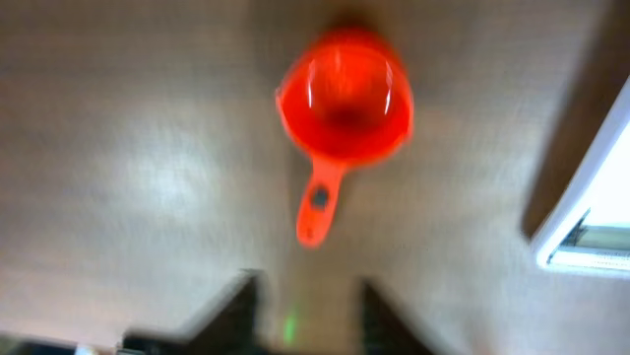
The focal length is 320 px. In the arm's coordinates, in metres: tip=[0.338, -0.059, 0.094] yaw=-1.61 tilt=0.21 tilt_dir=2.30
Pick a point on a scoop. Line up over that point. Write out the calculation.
Scoop: at (345, 99)
Spot straight below the gripper: (339, 154)
Gap right in the picture ~ -0.001 m
Gap up in the picture ~ 0.021 m
Picture right, in the arm's axes = (cos(yaw), sin(yaw)) = (cos(-1.61), sin(-1.61)) = (-0.039, -0.999)
Picture up, in the arm's axes = (-sin(yaw), cos(yaw)) = (0.999, -0.039)
Move = gap right * picture right + gap up * picture up = -0.001 * (-0.039, -0.999) + 0.021 * (0.999, -0.039) = (0.021, 0.000) m
New position = tip + move = (0.338, -0.059) + (0.021, 0.000) = (0.359, -0.059) m
Distance to move = sqrt(0.021**2 + 0.000**2) = 0.021 m
Lined up to begin with (within 0.02 m)? 0.021 >= 0.02, so no
